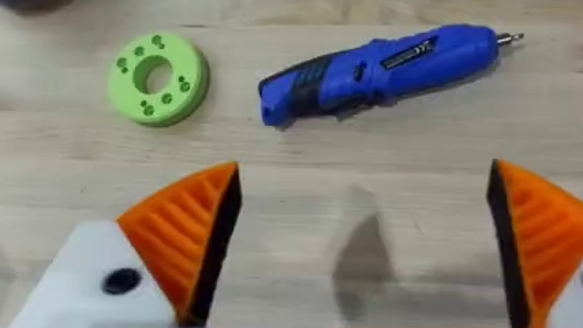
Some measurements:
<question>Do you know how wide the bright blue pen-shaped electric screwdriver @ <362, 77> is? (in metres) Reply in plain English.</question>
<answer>The width of the bright blue pen-shaped electric screwdriver @ <362, 77> is 0.048 m.</answer>
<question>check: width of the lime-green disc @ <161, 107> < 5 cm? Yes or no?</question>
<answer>No.</answer>
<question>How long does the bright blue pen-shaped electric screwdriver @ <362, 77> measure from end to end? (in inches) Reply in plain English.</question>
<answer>Measured along its longest side, the bright blue pen-shaped electric screwdriver @ <362, 77> is about 8.9 in.</answer>
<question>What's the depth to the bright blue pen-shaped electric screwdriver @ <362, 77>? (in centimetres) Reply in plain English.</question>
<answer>The bright blue pen-shaped electric screwdriver @ <362, 77> sits 40.6 cm from the camera.</answer>
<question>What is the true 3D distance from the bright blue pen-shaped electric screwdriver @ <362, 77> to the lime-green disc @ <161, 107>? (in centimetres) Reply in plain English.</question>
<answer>distance from the bright blue pen-shaped electric screwdriver @ <362, 77> to the lime-green disc @ <161, 107> is roughly 18.2 cm</answer>
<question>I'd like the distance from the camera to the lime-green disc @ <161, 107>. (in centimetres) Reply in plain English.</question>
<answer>In camera coordinates, the lime-green disc @ <161, 107> has a depth of 44.3 cm.</answer>
